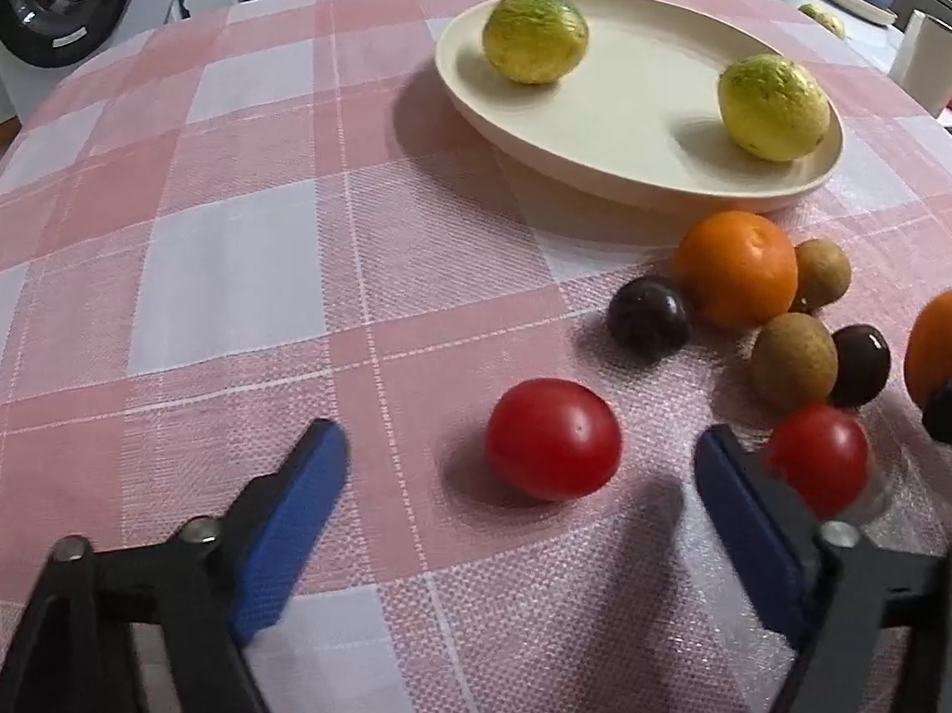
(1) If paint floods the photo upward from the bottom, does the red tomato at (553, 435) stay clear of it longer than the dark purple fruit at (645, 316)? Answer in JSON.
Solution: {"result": "no"}
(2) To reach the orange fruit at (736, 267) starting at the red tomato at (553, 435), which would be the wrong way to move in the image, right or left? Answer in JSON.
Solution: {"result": "left"}
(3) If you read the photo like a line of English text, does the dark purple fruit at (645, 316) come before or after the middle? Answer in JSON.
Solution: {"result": "after"}
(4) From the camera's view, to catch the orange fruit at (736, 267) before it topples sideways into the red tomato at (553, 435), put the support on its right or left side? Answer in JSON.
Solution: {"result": "left"}
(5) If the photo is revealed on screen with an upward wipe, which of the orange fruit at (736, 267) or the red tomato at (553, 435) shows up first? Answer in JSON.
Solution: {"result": "the red tomato"}
